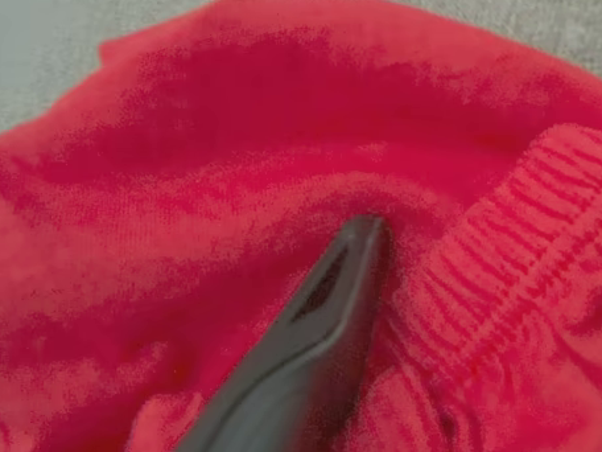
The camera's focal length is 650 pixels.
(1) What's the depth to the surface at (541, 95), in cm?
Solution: Approx. 9.8 cm
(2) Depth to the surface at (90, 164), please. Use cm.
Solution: Approx. 11.4 cm
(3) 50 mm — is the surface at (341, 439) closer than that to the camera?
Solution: No
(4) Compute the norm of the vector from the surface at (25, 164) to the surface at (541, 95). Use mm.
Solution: Approx. 82 mm
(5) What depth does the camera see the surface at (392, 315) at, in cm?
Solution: Approx. 9.7 cm
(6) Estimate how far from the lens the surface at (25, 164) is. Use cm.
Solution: Approx. 11.5 cm
